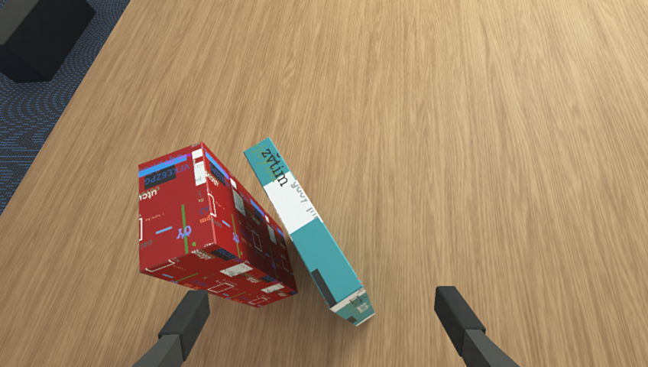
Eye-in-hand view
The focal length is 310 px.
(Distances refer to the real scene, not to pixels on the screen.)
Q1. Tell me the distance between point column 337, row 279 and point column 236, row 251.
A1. 3 inches.

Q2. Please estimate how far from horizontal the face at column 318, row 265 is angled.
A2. 0°.

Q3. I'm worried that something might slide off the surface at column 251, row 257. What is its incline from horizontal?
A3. 90°.

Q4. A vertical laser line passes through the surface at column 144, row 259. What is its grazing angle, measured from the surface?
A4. 90°.

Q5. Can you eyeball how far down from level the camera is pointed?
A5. 61°.

